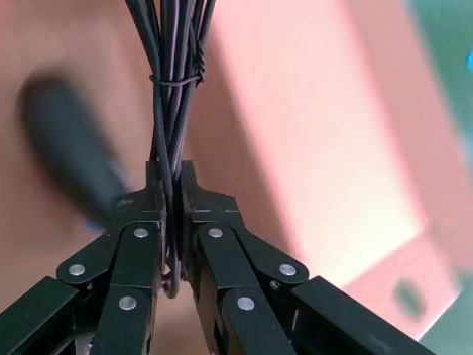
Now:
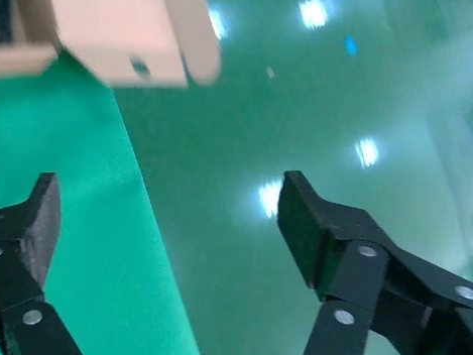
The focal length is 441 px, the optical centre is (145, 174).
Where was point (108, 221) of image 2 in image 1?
out of view
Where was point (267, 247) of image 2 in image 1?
out of view
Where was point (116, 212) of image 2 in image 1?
out of view
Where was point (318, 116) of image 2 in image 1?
out of view
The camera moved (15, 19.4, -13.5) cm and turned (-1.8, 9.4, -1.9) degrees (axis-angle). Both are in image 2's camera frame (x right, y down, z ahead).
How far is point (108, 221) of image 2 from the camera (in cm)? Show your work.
In image 1: out of view, so can't triangulate
Estimated depth ≈ 45.4 cm
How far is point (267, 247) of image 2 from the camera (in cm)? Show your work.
In image 1: out of view, so can't triangulate
Estimated depth ≈ 57.8 cm
